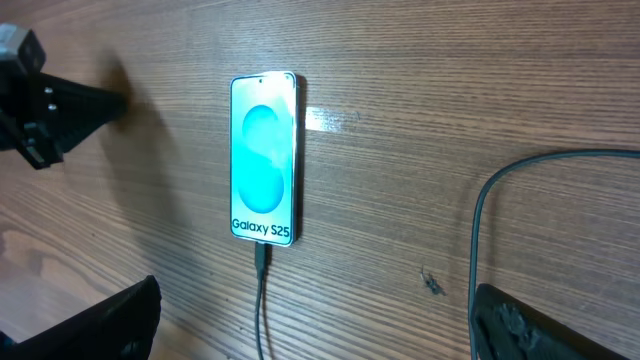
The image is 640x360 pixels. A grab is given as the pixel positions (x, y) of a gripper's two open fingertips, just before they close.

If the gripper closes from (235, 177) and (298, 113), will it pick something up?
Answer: No

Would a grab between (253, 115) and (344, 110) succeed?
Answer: No

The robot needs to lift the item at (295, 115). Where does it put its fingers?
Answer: [[225, 159], [309, 163]]

